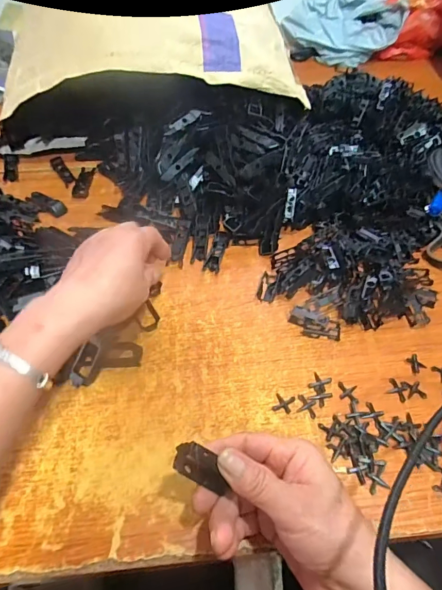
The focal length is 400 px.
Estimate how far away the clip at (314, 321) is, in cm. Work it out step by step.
Opposite edges: (288, 317), (340, 330)
True size ≈ 5.7 cm
Apparent size = √((340 − 288)² + (330 − 317)²) = 54 px
Distance = focal length × true size / apparent size = 400 × 5.7 / 54 = 42.2 cm
